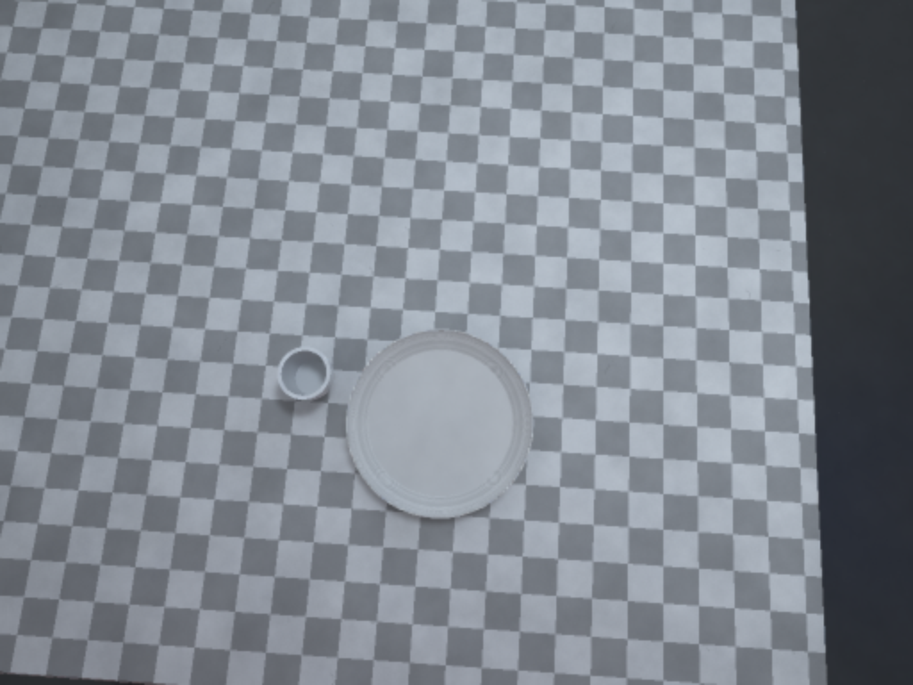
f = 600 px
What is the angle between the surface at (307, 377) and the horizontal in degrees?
Roughly 1°
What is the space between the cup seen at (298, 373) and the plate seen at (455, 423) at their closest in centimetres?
Roughly 2.0 centimetres
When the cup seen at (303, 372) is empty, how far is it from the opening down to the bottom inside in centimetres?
Roughly 3.5 centimetres
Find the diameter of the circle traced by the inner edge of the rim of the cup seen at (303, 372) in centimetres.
Roughly 4.3 centimetres
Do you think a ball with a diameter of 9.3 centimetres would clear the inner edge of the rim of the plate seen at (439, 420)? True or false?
True
